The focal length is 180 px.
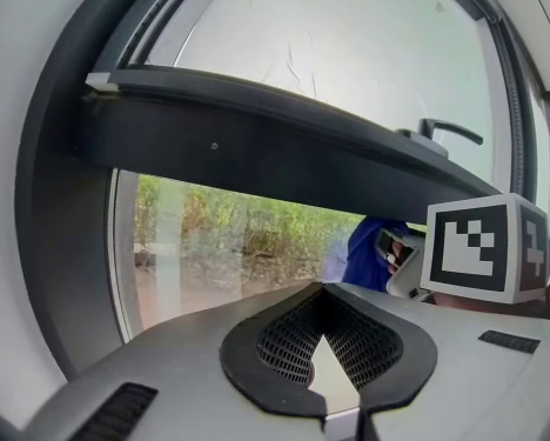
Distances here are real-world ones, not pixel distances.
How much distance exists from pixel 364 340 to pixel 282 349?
39mm

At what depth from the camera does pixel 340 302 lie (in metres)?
0.089

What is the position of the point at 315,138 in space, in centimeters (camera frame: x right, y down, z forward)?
(3.4, -7.4, 14.5)

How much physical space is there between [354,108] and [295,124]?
0.137m

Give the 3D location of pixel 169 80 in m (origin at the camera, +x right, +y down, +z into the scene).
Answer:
(-0.096, -0.111, 0.117)

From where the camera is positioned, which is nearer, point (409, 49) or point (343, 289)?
point (343, 289)

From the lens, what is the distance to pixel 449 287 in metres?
0.073

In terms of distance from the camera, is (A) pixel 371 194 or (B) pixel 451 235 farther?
(A) pixel 371 194

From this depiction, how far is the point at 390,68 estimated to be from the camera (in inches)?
7.41

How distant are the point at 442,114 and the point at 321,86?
0.890 feet

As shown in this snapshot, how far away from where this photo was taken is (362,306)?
0.077 metres

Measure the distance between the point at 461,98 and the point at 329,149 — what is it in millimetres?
432

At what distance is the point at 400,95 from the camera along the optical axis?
0.200m

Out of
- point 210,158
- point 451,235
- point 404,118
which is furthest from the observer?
point 404,118

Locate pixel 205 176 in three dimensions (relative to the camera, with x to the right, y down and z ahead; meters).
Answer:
(-0.061, -0.036, 0.152)

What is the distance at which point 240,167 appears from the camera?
0.494 ft

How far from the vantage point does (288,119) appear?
0.439 ft

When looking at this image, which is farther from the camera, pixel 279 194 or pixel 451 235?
pixel 279 194

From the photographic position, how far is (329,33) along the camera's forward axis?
172mm

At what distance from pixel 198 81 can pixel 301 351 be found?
205 mm

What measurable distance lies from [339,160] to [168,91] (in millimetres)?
167

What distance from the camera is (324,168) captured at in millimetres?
156

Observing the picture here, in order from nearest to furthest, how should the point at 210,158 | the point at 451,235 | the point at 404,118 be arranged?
the point at 451,235
the point at 210,158
the point at 404,118
